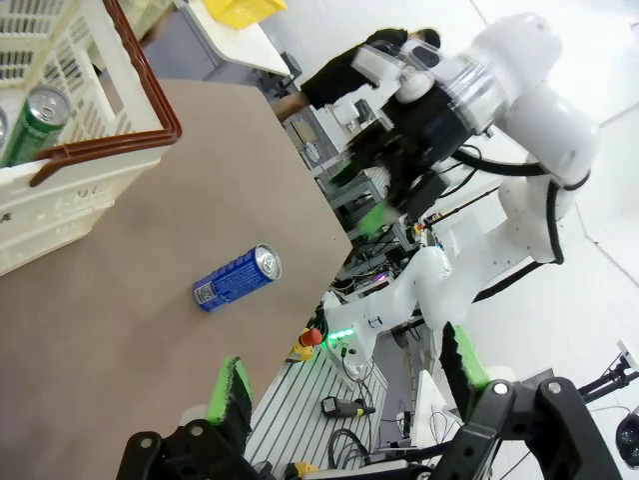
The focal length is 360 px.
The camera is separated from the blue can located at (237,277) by 18.5 in.
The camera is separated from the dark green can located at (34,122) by 9.3 in.
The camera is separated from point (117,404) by 13.0 in.
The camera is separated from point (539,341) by 117.6 in.
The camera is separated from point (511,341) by 128.6 in.
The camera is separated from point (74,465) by 9.8 in.
